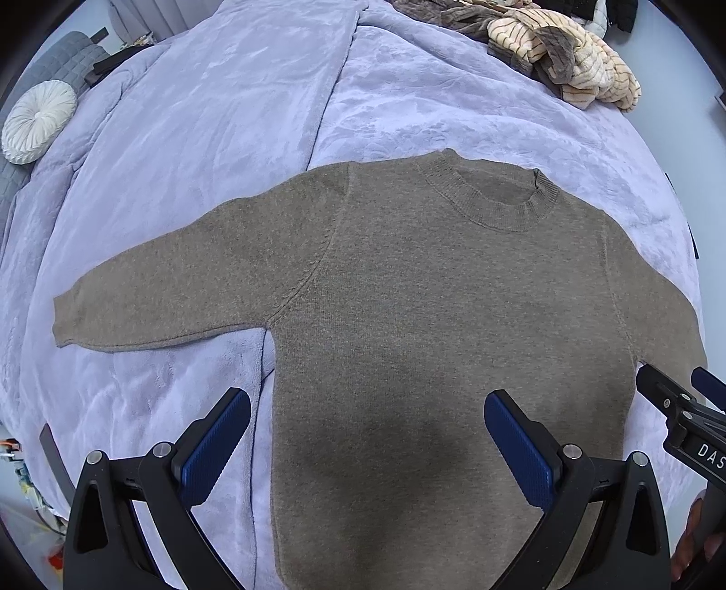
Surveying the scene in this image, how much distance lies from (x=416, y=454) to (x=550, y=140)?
41.0cm

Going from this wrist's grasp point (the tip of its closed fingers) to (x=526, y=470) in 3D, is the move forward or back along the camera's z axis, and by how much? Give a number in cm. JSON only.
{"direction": "back", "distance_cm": 6.3}

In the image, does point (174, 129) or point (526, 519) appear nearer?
point (526, 519)

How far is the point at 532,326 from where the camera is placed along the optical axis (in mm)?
244

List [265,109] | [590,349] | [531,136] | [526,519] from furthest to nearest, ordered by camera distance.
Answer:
[265,109] → [531,136] → [590,349] → [526,519]

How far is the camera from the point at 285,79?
0.321 metres

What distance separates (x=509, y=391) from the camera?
0.230 m

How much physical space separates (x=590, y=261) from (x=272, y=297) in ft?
1.173

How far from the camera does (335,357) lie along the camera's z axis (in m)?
0.241

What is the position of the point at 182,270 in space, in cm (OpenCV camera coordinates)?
(-20.2, -4.1, 25.9)

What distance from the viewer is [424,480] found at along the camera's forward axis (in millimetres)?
214

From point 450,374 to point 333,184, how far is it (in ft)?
0.740

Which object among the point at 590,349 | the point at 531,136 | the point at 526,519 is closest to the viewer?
the point at 526,519

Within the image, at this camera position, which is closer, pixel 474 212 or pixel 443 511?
pixel 443 511

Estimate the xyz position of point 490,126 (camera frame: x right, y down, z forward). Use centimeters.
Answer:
(16.0, -23.0, 27.5)

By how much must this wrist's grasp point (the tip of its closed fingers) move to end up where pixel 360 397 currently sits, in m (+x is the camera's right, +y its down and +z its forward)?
(-0.004, 0.043, 0.104)

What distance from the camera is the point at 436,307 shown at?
25.0cm

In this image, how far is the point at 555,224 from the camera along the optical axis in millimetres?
261

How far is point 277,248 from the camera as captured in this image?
0.851 feet

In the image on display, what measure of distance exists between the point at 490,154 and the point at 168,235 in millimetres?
400

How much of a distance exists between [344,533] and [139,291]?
345 mm

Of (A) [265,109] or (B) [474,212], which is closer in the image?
(B) [474,212]

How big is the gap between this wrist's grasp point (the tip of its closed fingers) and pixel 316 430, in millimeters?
130

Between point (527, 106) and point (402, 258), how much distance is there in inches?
13.55

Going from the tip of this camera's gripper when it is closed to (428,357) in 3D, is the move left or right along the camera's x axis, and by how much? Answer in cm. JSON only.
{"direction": "right", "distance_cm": 5.6}

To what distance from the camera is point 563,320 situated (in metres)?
0.243

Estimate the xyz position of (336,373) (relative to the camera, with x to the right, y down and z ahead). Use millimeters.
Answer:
(-26, 58, 238)
